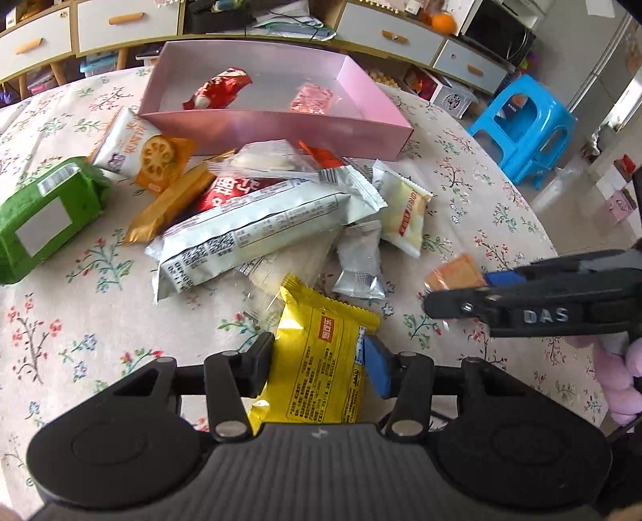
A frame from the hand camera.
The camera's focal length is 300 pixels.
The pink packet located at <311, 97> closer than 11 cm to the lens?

no

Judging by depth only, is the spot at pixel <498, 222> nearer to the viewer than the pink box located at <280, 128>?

no

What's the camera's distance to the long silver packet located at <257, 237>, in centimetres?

approx. 15.2 cm

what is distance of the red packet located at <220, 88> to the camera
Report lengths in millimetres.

approx. 230 mm

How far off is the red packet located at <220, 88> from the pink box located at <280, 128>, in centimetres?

approx. 8.2 cm

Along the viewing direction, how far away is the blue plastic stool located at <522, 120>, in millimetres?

approx. 1132 mm

